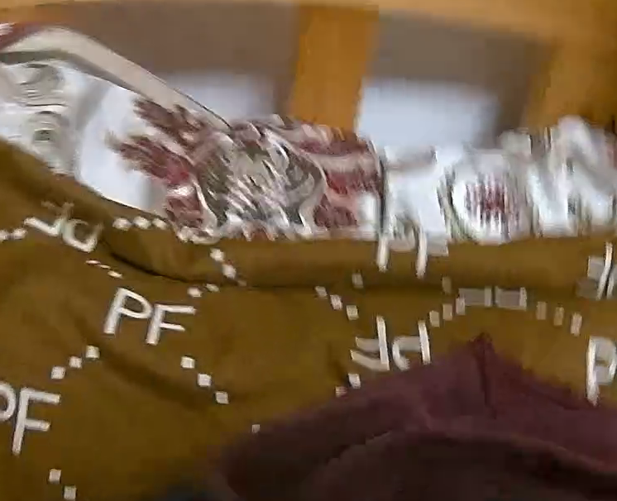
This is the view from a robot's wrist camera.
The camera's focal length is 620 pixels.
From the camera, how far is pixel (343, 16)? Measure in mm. 366mm
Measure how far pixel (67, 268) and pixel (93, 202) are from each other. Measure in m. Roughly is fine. 0.03m
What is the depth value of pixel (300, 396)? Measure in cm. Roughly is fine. 22cm
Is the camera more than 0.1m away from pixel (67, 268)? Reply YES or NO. YES
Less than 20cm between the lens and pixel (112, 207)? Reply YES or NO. NO
